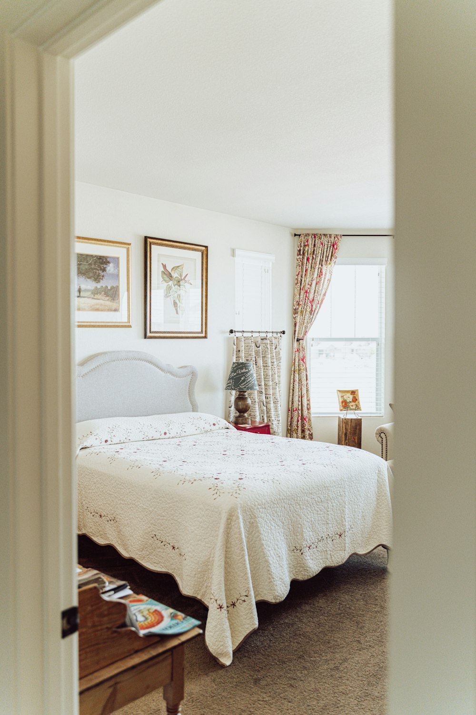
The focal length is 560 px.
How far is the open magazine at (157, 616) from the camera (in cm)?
159.6
